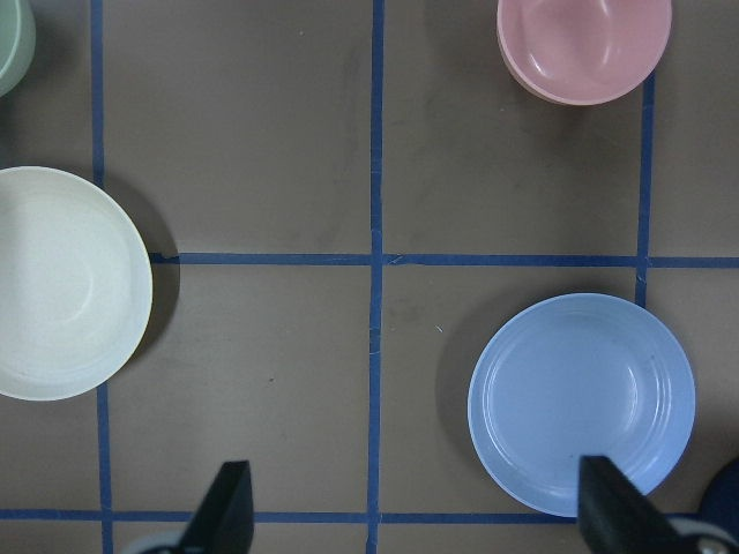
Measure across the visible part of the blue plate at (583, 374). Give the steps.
Physical size: about 19.8 cm
Opposite edges: (471, 436), (689, 367)
Size in the image = sqrt((689 - 471)^2 + (436 - 367)^2) = 229 px
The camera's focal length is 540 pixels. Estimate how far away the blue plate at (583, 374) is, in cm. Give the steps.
Distance = focal length * physical size / size in the image = 540 * 19.8 / 229 = 46.7 cm
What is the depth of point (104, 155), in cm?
47.0
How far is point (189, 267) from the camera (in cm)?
47.7
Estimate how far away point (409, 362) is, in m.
0.49
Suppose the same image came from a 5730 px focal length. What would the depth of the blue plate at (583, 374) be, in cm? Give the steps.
Distance = focal length * physical size / size in the image = 5730 * 19.8 / 229 = 495.4 cm
